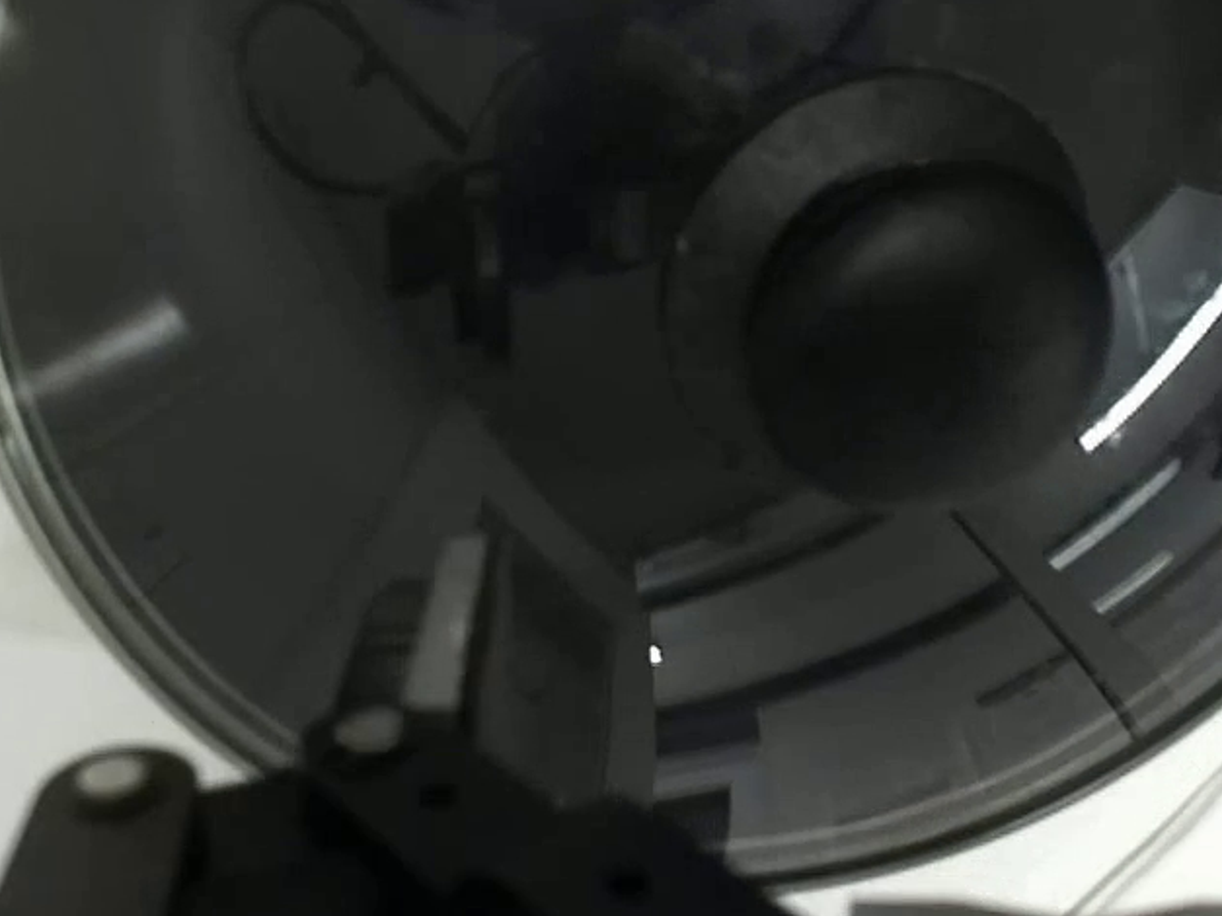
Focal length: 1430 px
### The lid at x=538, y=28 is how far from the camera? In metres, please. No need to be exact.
0.29 m

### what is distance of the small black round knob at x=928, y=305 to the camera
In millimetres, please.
178 mm

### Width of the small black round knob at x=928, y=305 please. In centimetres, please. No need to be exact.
5 cm

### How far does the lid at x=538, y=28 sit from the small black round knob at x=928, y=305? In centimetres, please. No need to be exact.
14 cm

